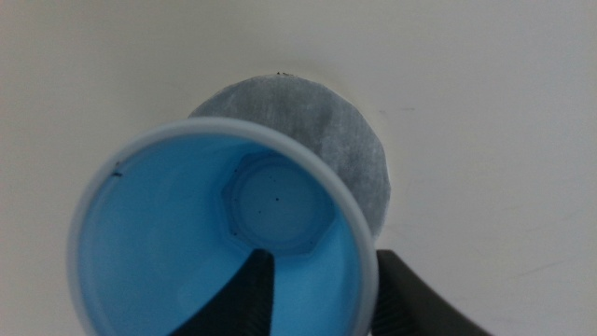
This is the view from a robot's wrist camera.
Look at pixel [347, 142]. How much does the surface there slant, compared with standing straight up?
Roughly 88°.

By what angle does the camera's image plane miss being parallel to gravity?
Roughly 80°.

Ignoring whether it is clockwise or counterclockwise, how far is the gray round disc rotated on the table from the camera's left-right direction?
Roughly 32°.

